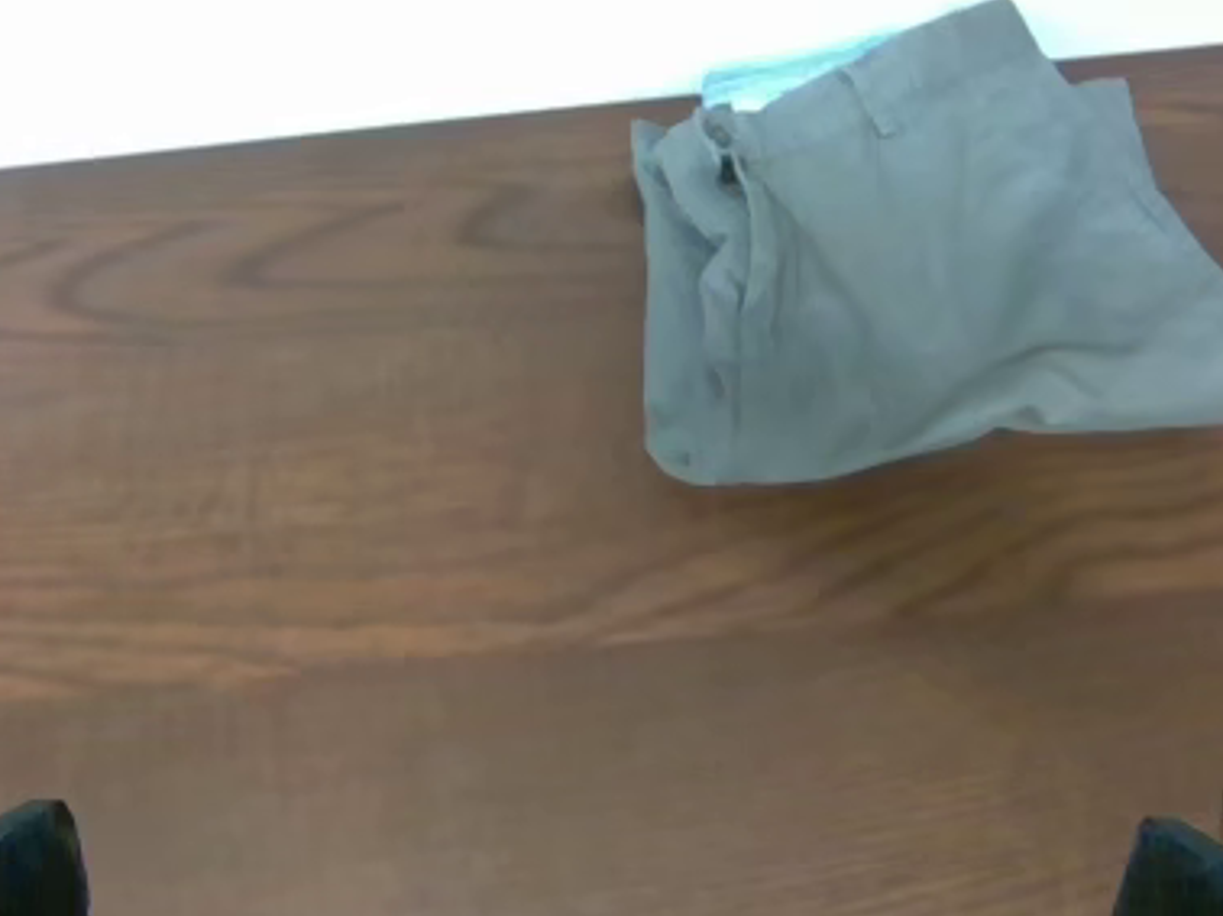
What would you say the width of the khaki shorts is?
0.274m
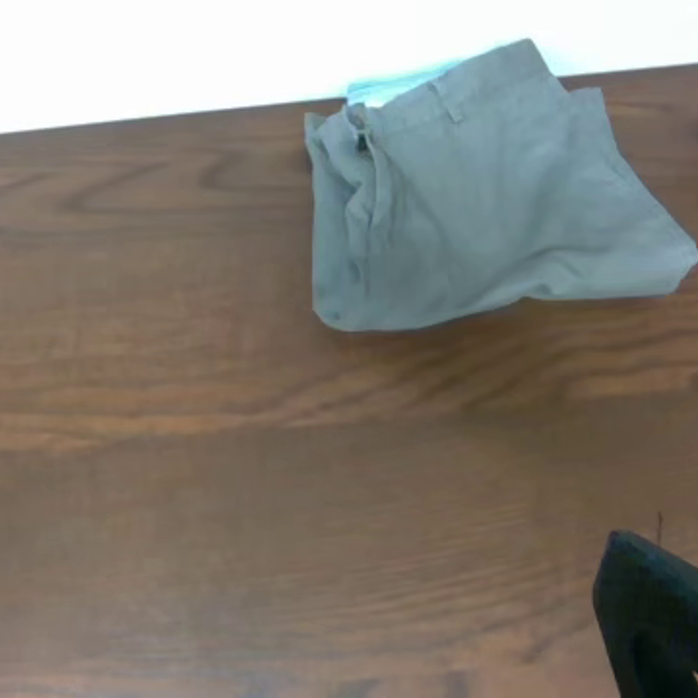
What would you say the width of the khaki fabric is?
0.274m
